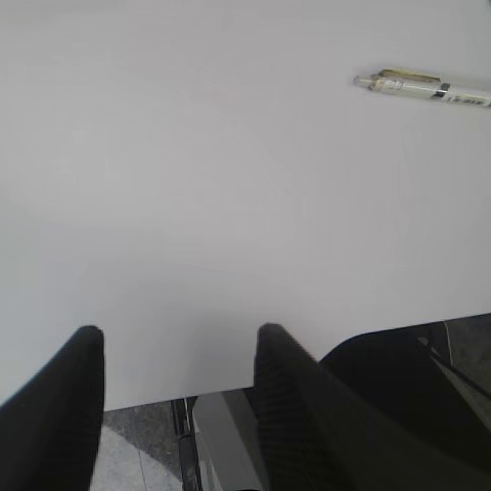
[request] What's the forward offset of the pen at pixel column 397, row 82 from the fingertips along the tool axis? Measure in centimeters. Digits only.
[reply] 25.3
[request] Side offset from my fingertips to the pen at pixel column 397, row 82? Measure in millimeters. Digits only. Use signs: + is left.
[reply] -148
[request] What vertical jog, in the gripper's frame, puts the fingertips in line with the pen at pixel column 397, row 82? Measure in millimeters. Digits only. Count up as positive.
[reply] 42
